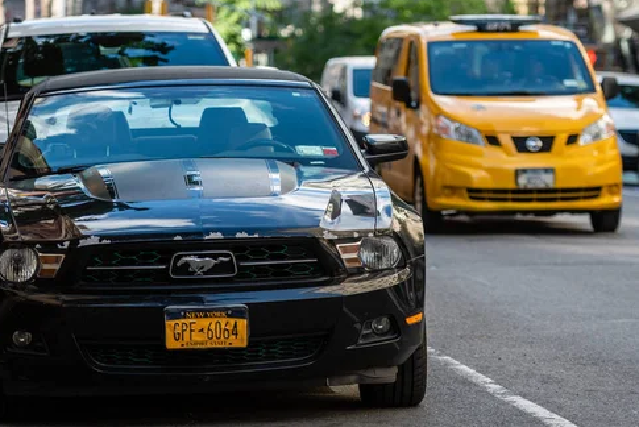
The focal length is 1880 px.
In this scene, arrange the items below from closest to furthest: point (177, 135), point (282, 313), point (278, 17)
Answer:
point (282, 313), point (177, 135), point (278, 17)

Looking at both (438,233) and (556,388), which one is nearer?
(556,388)

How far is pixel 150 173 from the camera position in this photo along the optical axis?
7.71 meters

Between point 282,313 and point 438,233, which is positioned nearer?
point 282,313

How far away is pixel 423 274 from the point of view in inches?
297

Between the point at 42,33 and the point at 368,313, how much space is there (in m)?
6.94

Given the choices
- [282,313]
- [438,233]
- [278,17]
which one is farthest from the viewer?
[278,17]

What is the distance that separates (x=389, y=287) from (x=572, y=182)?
10.2m

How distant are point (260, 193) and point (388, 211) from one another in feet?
1.69

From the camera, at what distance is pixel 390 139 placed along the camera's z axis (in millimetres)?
9097

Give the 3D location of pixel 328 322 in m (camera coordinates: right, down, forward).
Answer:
(0.03, 0.41, 7.14)

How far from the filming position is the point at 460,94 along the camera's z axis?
18.0 meters

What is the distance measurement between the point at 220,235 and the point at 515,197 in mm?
10445

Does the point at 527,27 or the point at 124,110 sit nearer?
the point at 124,110

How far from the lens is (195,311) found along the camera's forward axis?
6.98 m

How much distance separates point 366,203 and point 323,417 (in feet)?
2.87

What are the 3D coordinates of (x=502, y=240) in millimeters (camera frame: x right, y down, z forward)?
(1637, 242, 16824)

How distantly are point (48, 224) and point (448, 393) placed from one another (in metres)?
1.99

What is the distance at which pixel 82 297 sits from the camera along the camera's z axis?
7041 mm

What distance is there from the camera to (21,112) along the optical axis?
877cm

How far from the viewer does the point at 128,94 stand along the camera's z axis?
28.2 ft

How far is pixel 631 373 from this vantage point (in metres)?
8.78

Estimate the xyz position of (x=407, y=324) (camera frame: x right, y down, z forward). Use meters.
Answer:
(0.35, 0.44, 7.37)
